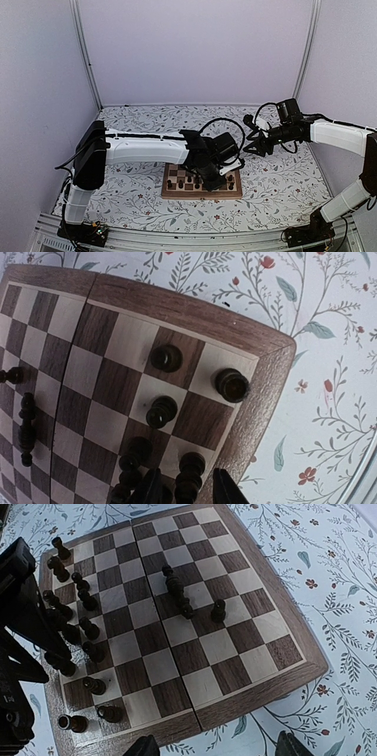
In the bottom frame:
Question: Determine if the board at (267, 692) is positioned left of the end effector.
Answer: no

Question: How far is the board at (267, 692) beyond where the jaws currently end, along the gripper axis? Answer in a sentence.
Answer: The approach depth from the fingertips to the board at (267, 692) is about 103 mm.

